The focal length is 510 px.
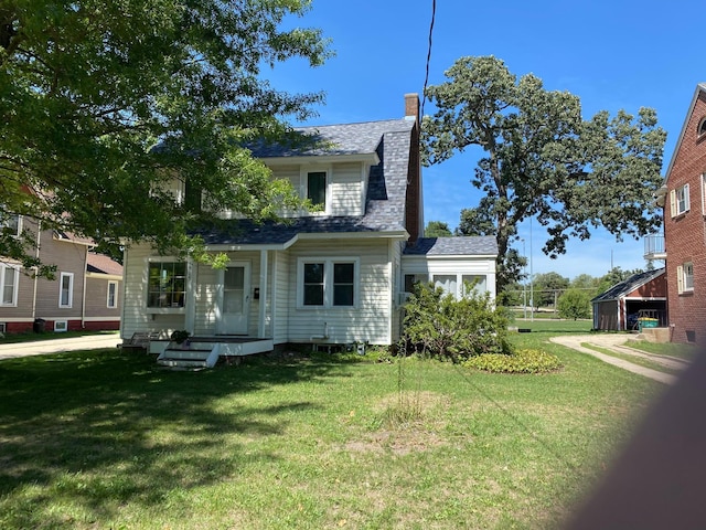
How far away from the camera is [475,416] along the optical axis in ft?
23.3

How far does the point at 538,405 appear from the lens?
26.0 feet

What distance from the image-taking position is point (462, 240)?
705 inches

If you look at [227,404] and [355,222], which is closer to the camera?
[227,404]

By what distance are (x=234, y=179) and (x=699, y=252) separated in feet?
46.7

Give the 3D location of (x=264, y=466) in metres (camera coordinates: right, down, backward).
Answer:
(-0.89, 2.01, -5.13)

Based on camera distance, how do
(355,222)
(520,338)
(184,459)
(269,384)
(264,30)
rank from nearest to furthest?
(184,459) → (269,384) → (264,30) → (355,222) → (520,338)

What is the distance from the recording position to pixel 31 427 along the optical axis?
6.75 meters

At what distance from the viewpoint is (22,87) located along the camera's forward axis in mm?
7168

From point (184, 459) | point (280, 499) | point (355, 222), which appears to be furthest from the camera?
point (355, 222)

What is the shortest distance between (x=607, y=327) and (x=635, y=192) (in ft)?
41.9

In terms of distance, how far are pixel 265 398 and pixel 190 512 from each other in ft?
15.2

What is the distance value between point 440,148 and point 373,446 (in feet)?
89.4

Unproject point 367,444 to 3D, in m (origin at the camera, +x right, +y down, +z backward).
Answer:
(0.17, 2.07, -5.92)

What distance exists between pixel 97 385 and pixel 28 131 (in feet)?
16.6

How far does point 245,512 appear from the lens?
4.12m

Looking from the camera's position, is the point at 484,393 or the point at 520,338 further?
the point at 520,338

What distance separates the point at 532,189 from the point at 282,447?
27.7 metres

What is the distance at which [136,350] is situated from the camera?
1558 cm

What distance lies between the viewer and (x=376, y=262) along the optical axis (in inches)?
586

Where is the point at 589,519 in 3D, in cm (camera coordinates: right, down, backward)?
(33, 36, -72)

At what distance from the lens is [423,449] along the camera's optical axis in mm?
5688

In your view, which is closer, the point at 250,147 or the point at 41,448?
the point at 41,448
